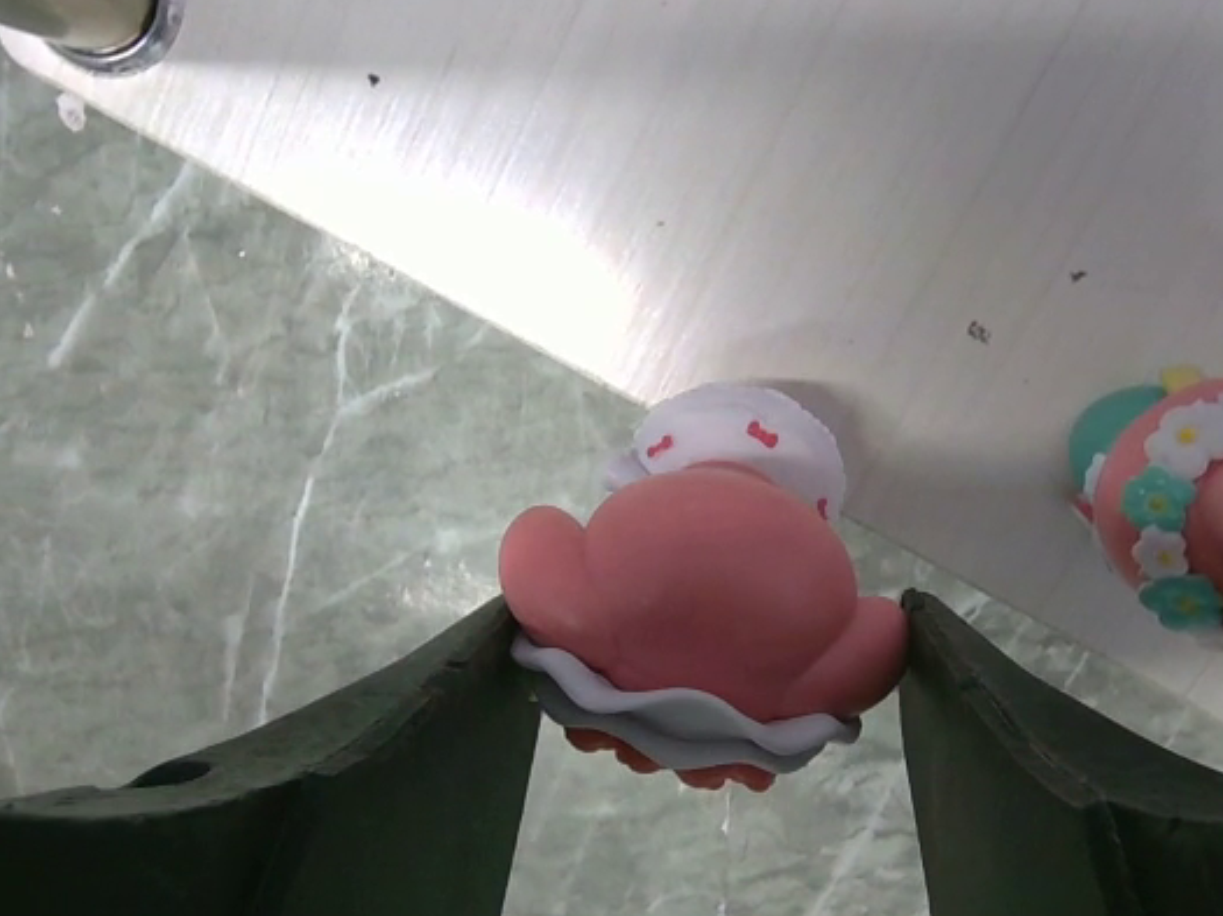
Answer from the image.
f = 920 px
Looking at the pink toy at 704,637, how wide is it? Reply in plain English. The breadth of the pink toy at 704,637 is about 4.2 centimetres.
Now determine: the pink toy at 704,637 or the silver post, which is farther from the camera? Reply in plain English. Of the pink toy at 704,637 and the silver post, the camera is farther from the silver post.
